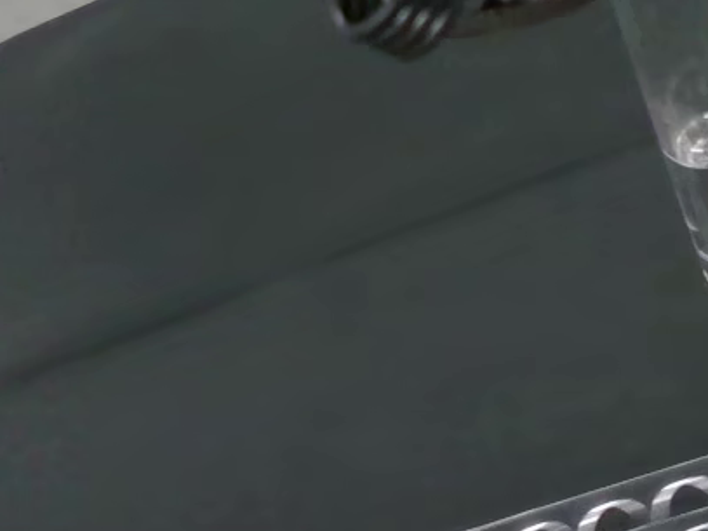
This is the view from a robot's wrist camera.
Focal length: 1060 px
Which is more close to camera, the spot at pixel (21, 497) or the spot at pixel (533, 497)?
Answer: spot at pixel (533, 497)
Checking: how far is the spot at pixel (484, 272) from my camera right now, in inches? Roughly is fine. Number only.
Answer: 20
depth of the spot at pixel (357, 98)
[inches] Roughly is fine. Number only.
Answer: 24
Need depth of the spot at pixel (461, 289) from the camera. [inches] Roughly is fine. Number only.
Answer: 20
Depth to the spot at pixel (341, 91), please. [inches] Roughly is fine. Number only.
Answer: 24
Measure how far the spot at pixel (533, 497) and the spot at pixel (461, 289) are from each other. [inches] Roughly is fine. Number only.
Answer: 4
